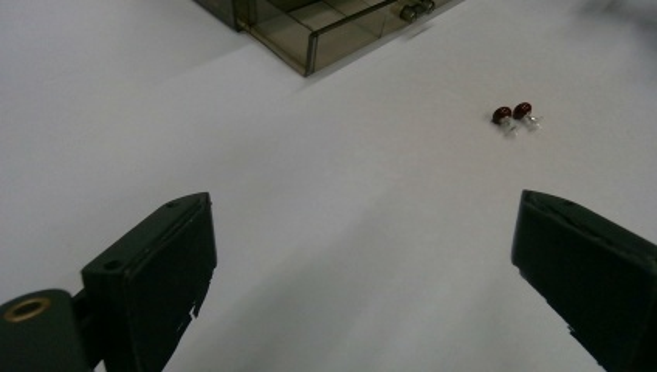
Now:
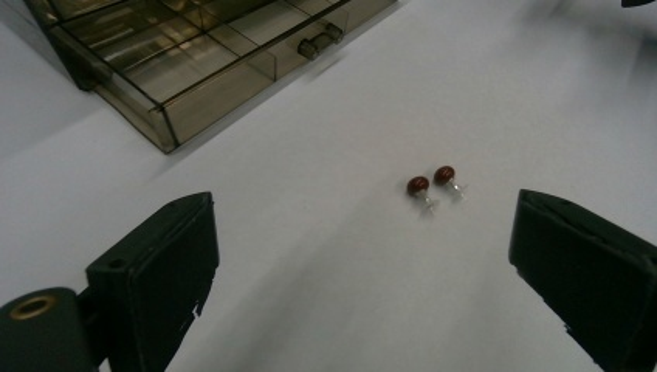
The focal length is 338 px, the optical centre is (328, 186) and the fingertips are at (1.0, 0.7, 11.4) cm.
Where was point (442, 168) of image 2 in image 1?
[521, 103]
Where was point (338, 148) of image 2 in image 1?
[434, 87]
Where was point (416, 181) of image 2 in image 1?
[501, 110]
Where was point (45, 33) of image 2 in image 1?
out of view
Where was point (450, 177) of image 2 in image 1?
[527, 111]
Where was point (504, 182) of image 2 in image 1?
[570, 121]
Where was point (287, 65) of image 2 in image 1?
[390, 26]
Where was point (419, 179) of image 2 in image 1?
[503, 108]
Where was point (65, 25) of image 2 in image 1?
out of view
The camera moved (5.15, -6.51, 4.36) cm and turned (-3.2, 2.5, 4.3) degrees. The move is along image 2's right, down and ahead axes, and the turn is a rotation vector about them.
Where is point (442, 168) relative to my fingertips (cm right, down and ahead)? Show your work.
Match in image 1: (521, 103)
Lens distortion: small
Corrected for the turn = (521, 103) rotated by (3.2, -2.5, -4.3) degrees = (498, 71)
Shift in y = 71 - 168 = -97 px
Pixels from centre = 71 - 186 = -115 px
Depth = (focal length * move down - pixels from centre * move ahead) / shift = (338 * (-6.51) - (-115) * 4.36) / (-97) = (-2200.38 - (-501.4)) / (-97) = -1698.98 / (-97) = 17.5 cm
Right of the camera = (x - centre x) * depth / focal length = (442 - 328) * 17.5 / 338 = 5.9 cm
Down from the camera = (y - centre y) * depth / focal length = (168 - 186) * 17.5 / 338 = -0.9 cm
From the fingertips = (right, down, depth) - fingertips = (5.9, -0.9, 17.5) - (1.0, 0.7, 11.4) = (4.9, -1.6, 6.1) cm
If I closed now, would that point be between the fingertips? no
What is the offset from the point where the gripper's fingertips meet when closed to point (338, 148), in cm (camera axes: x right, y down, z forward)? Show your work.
Match in image 1: (434, 87)
Lens distortion: small
Corrected for the turn = (434, 87) rotated by (3.2, -2.5, -4.3) degrees = (411, 60)
Shift in y = 60 - 148 = -88 px
Pixels from centre = 60 - 186 = -126 px
Depth = (focal length * move down - pixels from centre * move ahead) / shift = (338 * (-6.51) - (-126) * 4.36) / (-88) = (-2200.38 - (-549.36)) / (-88) = -1651.02 / (-88) = 18.8 cm
Right of the camera = (x - centre x) * depth / focal length = (338 - 328) * 18.8 / 338 = 0.6 cm
Down from the camera = (y - centre y) * depth / focal length = (148 - 186) * 18.8 / 338 = -2.1 cm
From the fingertips = (right, down, depth) - fingertips = (0.6, -2.1, 18.8) - (1.0, 0.7, 11.4) = (-0.4, -2.8, 7.4) cm
If I closed now, would that point be between the fingertips? no
